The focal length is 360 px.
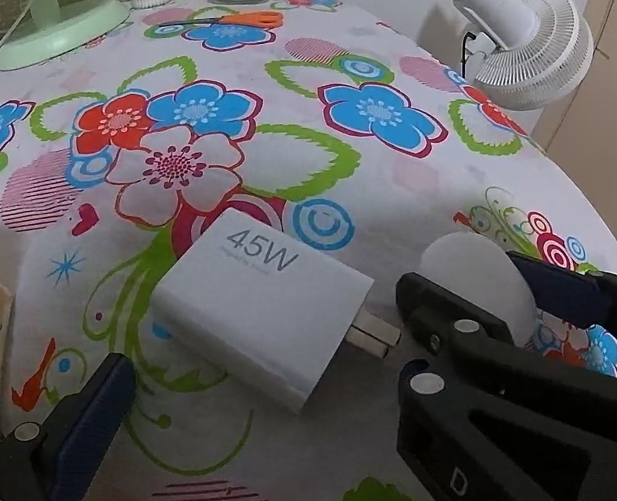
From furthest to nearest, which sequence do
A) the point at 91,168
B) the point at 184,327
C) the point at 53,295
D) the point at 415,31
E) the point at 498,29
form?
the point at 415,31
the point at 498,29
the point at 91,168
the point at 53,295
the point at 184,327

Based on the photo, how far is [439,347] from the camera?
0.10 m

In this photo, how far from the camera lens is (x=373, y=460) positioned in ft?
0.33

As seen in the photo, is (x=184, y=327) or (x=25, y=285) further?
(x=25, y=285)

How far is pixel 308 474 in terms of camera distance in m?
0.10

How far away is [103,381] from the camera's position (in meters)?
0.09

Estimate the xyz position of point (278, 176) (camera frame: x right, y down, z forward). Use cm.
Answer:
(-1.4, -3.5, 16.8)

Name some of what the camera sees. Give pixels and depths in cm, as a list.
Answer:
- white clip fan [526, 37]: 46.1 cm

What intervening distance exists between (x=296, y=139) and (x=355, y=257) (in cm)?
7.8

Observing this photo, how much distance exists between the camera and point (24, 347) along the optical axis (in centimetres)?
10.4

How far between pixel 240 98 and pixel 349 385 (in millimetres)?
176

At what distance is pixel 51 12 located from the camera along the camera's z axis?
259 millimetres

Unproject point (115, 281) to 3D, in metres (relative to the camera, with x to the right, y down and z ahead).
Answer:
(-0.075, 0.012, 0.127)

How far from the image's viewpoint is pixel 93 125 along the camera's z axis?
18.5 centimetres

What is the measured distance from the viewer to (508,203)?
0.18 metres

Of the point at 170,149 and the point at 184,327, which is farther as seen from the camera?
the point at 170,149

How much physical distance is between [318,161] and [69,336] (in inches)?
5.48

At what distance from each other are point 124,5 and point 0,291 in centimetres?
39.5
